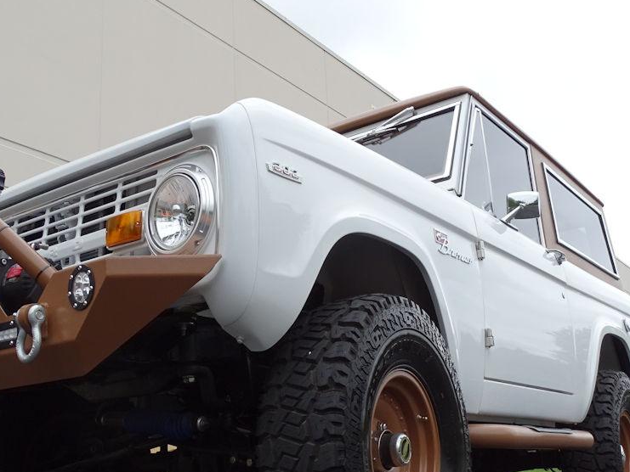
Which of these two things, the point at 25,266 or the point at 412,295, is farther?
the point at 412,295

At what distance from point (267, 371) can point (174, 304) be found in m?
0.61

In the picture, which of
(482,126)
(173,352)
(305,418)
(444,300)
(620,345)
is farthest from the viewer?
(620,345)

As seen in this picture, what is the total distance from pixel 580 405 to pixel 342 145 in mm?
2508

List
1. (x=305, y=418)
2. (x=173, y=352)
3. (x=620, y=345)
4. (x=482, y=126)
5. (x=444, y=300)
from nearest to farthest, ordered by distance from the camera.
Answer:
(x=305, y=418) → (x=173, y=352) → (x=444, y=300) → (x=482, y=126) → (x=620, y=345)

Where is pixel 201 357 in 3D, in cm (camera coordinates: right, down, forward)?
(-39, 42, 286)

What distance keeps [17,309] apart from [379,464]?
131 cm

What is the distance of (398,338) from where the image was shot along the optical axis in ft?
9.32

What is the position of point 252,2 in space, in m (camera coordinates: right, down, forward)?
(-1.35, -5.07, 18.29)

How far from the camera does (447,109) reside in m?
4.50

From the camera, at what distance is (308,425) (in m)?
2.48

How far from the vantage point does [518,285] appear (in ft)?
14.1

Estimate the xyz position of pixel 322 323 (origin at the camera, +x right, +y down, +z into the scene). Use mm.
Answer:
(26, 289, 2734)

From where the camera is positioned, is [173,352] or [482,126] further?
[482,126]

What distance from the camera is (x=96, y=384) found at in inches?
122

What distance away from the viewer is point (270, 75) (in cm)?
1836

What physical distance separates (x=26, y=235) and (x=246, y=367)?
0.95m

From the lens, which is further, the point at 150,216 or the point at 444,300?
the point at 444,300

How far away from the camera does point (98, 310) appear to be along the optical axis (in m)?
2.30

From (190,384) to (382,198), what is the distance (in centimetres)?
102

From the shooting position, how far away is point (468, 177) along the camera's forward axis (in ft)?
14.1

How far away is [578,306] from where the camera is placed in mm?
5043

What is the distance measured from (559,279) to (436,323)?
1650mm
